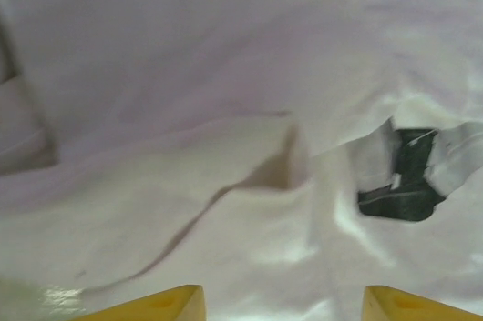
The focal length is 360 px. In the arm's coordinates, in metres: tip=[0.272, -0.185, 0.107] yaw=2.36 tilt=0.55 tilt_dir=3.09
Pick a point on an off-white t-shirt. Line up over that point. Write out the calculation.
Off-white t-shirt: pixel (261, 252)
Going straight down, the gripper lands at: (206, 202)
Offset right in the image ≈ 0.030 m
Offset up in the image ≈ -0.031 m
Image right, in the arm's axes = (cos(yaw), sin(yaw)) = (cos(2.36), sin(2.36)) = (-0.710, 0.704)
Image up, in the arm's axes = (-sin(yaw), cos(yaw)) = (-0.704, -0.710)
Move = offset right * image right + offset up * image up = 0.030 * (-0.710, 0.704) + (-0.031) * (-0.704, -0.710) = (0.001, 0.043) m
Target = tip + move = (0.272, -0.185) + (0.001, 0.043) = (0.273, -0.142) m
Length of the move = sqrt(0.001^2 + 0.043^2) = 0.043 m
Lined up to begin with (within 0.02 m)? 0.043 >= 0.02, so no
